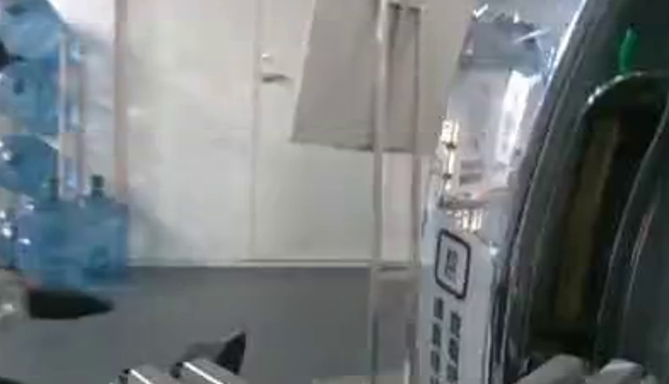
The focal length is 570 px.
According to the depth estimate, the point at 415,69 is 1.29 m from the camera.
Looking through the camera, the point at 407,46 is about 1.27 m away.
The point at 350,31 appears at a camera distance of 1.21 m.
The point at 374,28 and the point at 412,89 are 0.17 m apart.
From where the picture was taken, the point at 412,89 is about 1.30 m away.
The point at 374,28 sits 1.23 m from the camera.
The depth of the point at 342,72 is 1.23 m.
